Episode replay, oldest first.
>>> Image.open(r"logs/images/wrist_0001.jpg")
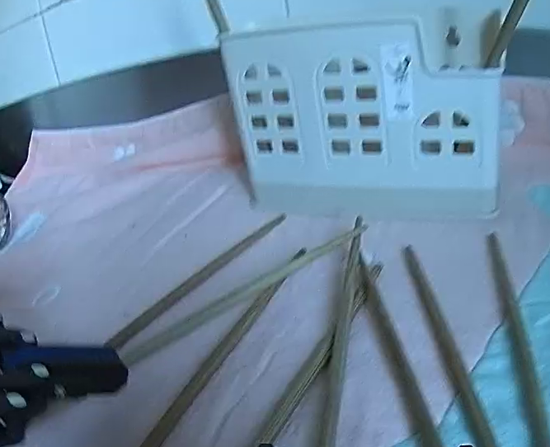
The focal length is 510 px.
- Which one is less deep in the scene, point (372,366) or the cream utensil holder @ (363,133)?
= point (372,366)
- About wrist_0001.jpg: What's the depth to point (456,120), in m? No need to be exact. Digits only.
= 0.31
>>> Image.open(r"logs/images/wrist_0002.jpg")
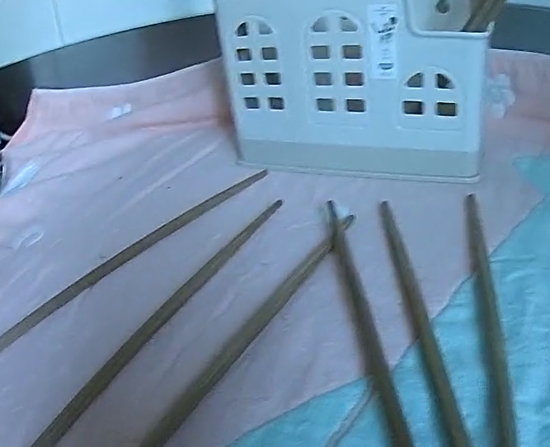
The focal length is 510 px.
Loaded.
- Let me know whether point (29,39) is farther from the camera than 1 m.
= no
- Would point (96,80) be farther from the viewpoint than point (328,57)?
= yes
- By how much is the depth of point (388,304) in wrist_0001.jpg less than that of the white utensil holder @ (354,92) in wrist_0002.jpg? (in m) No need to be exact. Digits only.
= 0.07
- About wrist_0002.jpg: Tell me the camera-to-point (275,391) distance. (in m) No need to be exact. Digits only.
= 0.20
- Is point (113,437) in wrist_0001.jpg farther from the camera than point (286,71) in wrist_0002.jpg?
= no
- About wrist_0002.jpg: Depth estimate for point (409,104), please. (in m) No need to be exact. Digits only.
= 0.32
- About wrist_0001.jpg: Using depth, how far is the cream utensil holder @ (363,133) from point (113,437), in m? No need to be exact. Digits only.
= 0.24
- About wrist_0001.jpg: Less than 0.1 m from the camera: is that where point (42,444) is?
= no
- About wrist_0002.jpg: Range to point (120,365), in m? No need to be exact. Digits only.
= 0.23
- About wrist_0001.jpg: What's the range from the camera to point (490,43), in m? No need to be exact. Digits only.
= 0.31
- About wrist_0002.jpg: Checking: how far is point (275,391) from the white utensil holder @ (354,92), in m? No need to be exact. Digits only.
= 0.21
